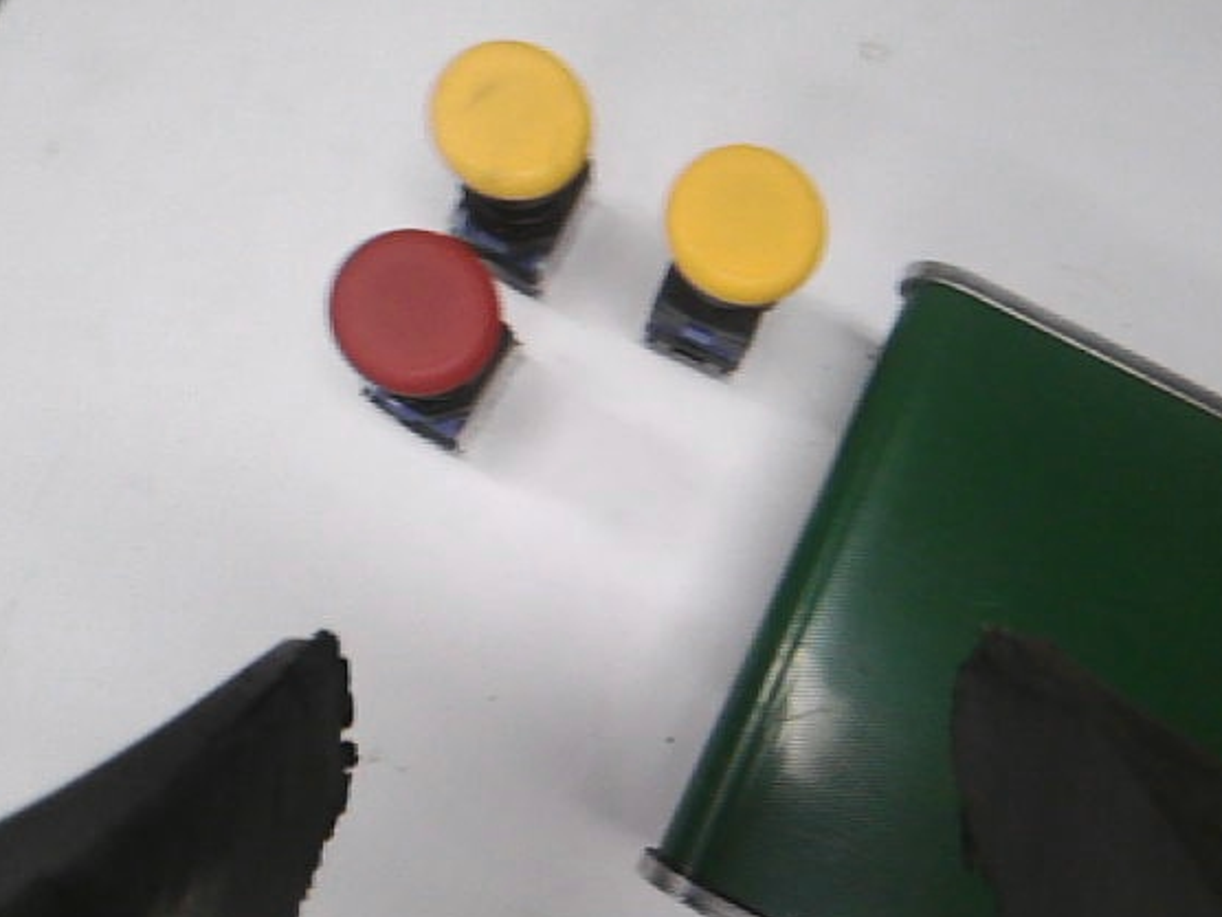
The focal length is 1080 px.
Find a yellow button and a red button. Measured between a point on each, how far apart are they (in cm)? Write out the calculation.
Yellow button: pixel (508, 102), depth ≈ 25.4 cm
Red button: pixel (416, 308), depth ≈ 24.3 cm
Gap across the image ≈ 5.4 cm
Depth gap = 25.4 - 24.3 = 1.1 cm
Straight-line distance = √(gap across the image² + depth gap²) = √(5.4² + 1.1²) = 5.5 cm
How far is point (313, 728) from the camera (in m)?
0.111
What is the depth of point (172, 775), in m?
0.084
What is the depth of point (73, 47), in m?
0.324
